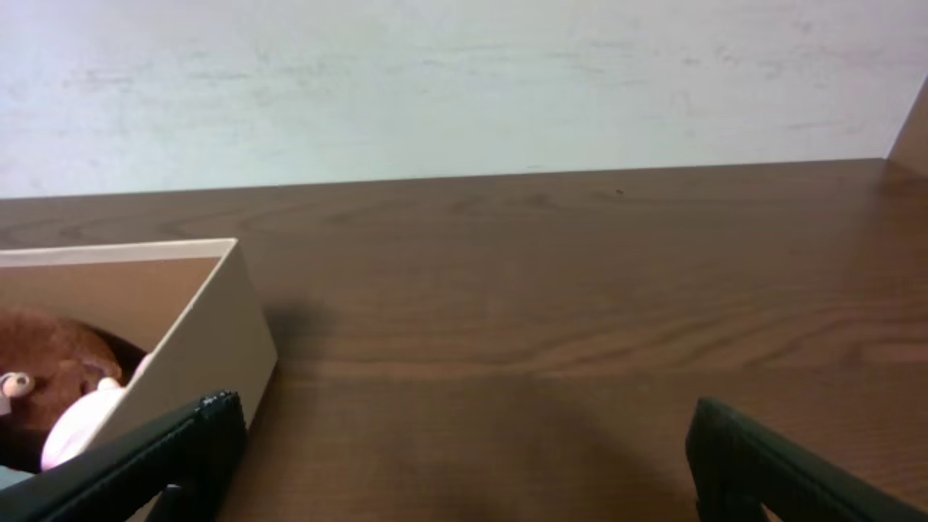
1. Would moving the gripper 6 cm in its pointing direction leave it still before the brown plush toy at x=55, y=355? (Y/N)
Y.
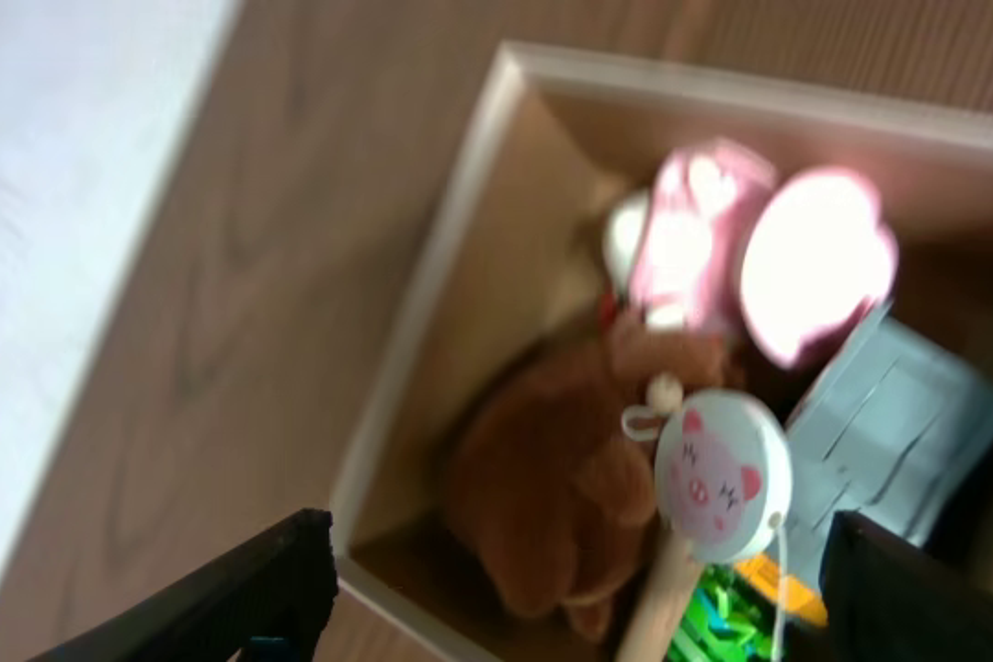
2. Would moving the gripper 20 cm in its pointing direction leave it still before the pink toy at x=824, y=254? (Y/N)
N.
